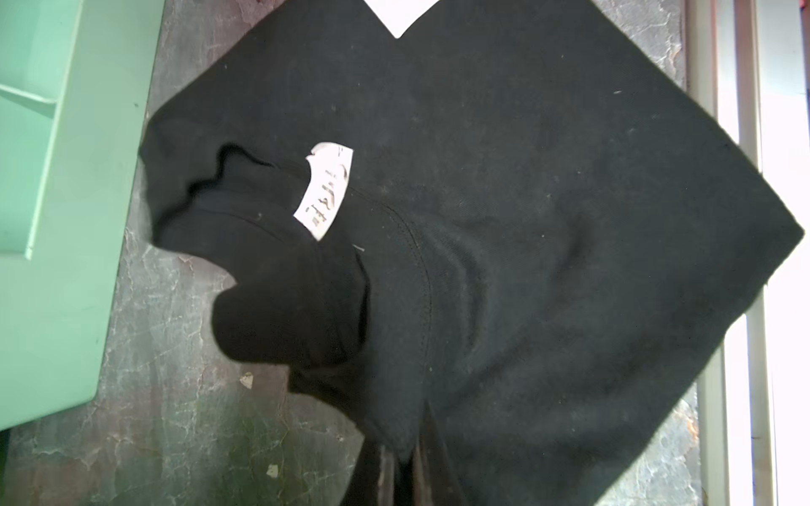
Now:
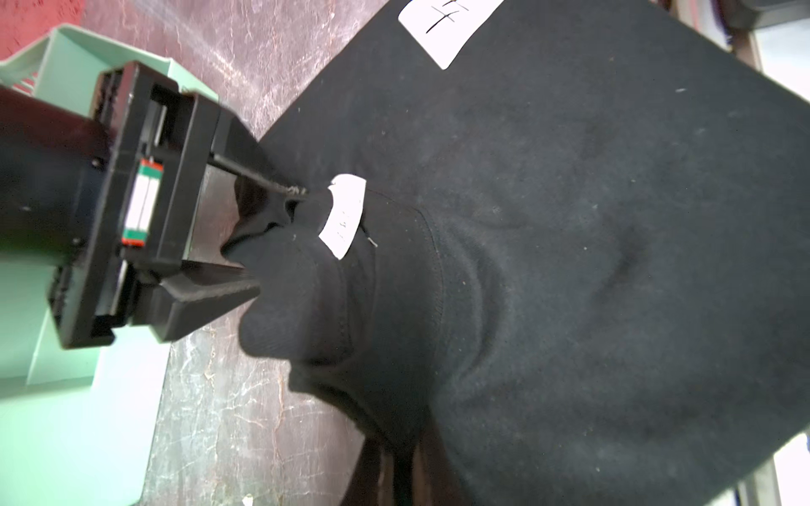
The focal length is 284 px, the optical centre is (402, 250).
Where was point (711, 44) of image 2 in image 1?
moved
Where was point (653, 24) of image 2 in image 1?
moved
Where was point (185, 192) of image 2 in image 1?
moved
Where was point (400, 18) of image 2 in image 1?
out of view
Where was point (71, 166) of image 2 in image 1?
out of view
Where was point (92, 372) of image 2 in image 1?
[15, 245]
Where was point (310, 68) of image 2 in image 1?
out of view
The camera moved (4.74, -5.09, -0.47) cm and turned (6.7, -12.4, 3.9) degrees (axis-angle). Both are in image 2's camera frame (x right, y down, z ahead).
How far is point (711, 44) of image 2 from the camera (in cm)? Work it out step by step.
Same point in image 1: it moved, so can't triangulate
Estimated depth ≈ 12.3 cm
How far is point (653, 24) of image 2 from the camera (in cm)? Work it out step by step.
Same point in image 1: it moved, so can't triangulate
Estimated depth ≈ 13.1 cm
